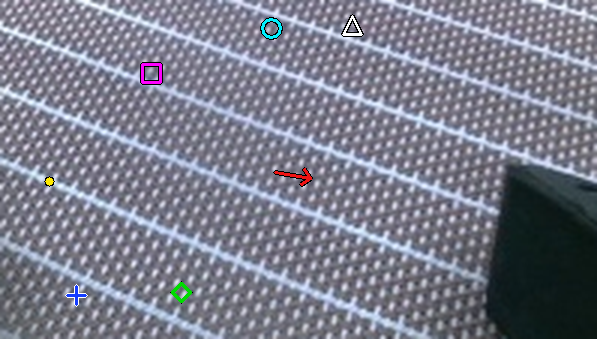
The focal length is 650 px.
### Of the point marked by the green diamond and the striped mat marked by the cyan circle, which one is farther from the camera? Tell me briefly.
The farther one is the striped mat marked by the cyan circle.

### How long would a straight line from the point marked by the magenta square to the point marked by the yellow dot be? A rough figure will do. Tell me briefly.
About 3 centimetres apart.

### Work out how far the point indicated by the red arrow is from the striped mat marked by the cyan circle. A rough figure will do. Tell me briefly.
About 3 centimetres, straight-line.

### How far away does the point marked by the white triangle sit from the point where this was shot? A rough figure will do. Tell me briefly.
That's 13 centimetres.

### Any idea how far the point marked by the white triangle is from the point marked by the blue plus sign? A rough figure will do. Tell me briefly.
I'd say 7 centimetres.

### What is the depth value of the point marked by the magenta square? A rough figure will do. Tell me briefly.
The camera is 12 centimetres from the point marked by the magenta square.

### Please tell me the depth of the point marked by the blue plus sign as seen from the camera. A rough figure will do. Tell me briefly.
It's 10 centimetres away.

